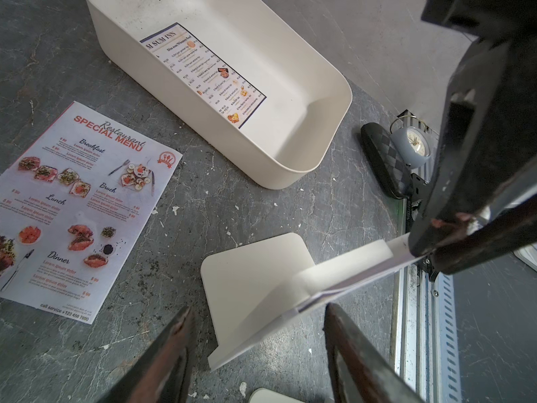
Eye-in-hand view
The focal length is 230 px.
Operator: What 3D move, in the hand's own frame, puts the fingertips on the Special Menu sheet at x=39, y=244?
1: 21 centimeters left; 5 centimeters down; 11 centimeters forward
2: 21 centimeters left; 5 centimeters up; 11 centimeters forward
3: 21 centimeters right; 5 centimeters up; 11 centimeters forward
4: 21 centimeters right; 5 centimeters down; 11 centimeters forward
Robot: 1
